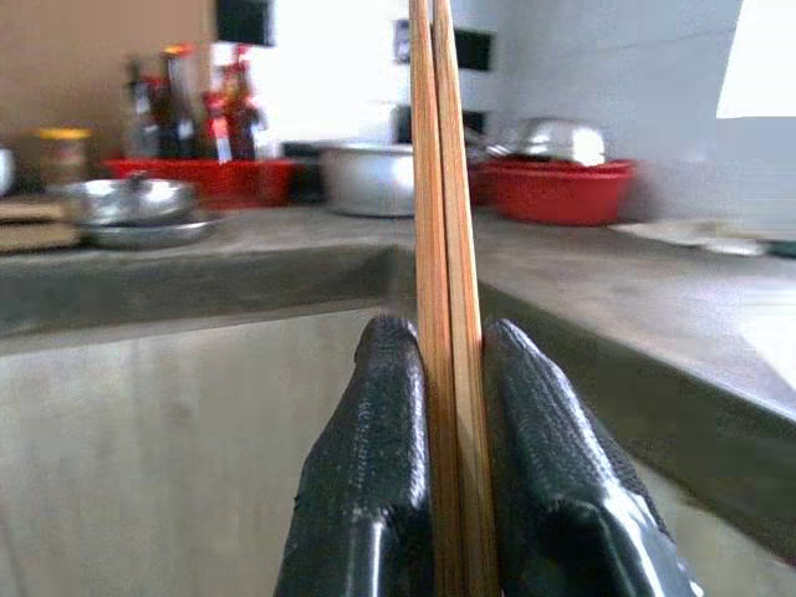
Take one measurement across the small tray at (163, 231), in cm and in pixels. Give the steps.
True span ≈ 14.3 cm
Endpoints: (89, 242), (218, 224)
Span in pixels = √((218 − 89)² + (242 − 224)²) = 130 px
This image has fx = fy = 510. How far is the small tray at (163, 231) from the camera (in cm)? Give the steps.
Distance from the camera = focal length × true span / span in pixels = 510 × 14.3 / 130 = 56.1 cm
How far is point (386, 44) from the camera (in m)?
1.134
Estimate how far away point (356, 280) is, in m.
0.649
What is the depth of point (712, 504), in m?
0.300
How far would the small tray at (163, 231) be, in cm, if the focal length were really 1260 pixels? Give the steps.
Distance from the camera = focal length × true span / span in pixels = 1260 × 14.3 / 130 = 138.6 cm
